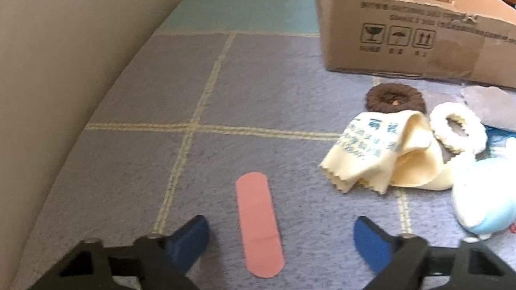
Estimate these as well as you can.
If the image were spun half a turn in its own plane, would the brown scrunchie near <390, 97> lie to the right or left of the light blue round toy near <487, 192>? right
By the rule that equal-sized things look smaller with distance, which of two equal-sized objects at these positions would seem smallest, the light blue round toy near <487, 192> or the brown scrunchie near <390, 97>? the brown scrunchie
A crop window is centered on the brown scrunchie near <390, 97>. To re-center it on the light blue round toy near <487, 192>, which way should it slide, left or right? right
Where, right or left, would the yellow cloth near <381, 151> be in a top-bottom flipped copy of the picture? right
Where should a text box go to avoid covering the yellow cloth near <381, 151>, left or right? left
